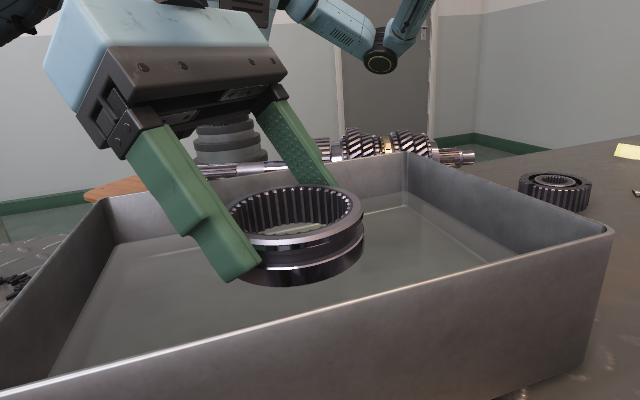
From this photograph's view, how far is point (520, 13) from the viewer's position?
2.651 m

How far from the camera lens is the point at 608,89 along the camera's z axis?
2157 millimetres

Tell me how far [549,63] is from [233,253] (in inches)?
119.43

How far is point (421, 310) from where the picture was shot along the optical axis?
0.454ft

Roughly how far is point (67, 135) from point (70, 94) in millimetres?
2778

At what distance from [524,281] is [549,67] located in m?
2.970

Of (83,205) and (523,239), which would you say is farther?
(83,205)

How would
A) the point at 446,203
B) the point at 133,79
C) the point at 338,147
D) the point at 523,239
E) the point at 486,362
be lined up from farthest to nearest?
1. the point at 338,147
2. the point at 446,203
3. the point at 523,239
4. the point at 486,362
5. the point at 133,79

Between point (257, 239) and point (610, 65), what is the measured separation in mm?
2768

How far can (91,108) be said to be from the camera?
15.6 centimetres

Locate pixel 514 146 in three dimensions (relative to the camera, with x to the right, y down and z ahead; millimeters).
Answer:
(1592, -438, 2901)

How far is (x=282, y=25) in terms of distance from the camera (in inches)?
101.05

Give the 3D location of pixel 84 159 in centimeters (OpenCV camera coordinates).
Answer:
(-164.4, -28.3, 247.4)

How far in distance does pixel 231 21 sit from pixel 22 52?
9.148ft

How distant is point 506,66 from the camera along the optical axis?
2.858 m

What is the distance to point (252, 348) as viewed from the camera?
0.120m

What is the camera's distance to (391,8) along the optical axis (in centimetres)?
275.4

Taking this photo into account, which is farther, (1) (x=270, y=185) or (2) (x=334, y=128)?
(2) (x=334, y=128)

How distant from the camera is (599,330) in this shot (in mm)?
211

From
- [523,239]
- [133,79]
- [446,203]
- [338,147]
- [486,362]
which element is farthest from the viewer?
[338,147]

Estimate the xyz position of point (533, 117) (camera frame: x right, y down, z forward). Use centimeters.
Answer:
(162.5, -62.8, 269.7)

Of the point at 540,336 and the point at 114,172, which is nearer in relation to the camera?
the point at 540,336

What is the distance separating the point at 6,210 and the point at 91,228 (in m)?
2.962
